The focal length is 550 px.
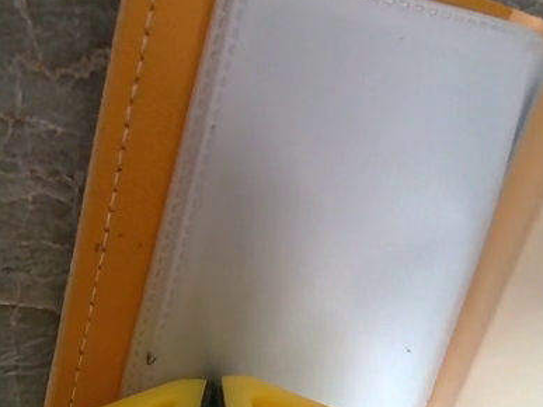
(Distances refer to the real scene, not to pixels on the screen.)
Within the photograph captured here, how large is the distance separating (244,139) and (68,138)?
0.024 meters

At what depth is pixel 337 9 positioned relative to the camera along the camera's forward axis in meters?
0.075

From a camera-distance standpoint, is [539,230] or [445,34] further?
[539,230]

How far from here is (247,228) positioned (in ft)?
0.266

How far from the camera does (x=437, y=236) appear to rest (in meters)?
0.097

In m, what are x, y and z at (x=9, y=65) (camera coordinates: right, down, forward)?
(-0.034, -0.018, 0.067)

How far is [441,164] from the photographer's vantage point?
0.092 meters

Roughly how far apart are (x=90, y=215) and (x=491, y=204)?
0.226 feet

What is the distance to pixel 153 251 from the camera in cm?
7.7

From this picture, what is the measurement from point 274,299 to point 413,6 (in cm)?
4.8

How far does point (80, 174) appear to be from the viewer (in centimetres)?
7.6

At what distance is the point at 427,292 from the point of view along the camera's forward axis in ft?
0.331

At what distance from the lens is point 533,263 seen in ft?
0.354

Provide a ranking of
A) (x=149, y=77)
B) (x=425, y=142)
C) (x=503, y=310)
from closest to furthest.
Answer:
(x=149, y=77)
(x=425, y=142)
(x=503, y=310)

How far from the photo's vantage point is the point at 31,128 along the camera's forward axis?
71 mm

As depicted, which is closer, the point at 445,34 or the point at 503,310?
the point at 445,34

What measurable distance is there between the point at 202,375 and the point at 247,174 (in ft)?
0.110

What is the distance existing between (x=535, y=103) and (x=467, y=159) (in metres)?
0.016

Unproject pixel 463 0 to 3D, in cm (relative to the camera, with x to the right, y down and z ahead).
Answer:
(2.9, -3.1, 8.7)

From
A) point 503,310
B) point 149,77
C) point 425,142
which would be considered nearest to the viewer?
point 149,77

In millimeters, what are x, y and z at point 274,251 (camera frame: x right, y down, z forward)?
(0, 7, 84)

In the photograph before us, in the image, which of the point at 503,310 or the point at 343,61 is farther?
the point at 503,310

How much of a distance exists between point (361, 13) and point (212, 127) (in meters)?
0.026
